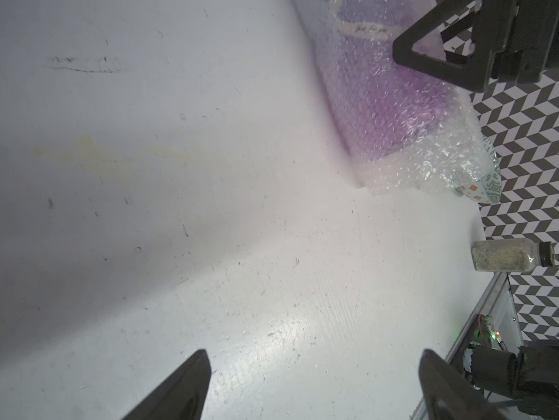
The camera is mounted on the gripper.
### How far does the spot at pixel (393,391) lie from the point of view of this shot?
It's 286 millimetres away.

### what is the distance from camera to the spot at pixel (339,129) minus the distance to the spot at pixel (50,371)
160 millimetres farther.

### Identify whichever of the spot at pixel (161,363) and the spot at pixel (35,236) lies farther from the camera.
The more distant is the spot at pixel (161,363).

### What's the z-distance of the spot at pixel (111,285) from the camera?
It's 151 millimetres away.

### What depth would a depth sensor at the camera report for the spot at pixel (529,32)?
Approximately 145 millimetres.

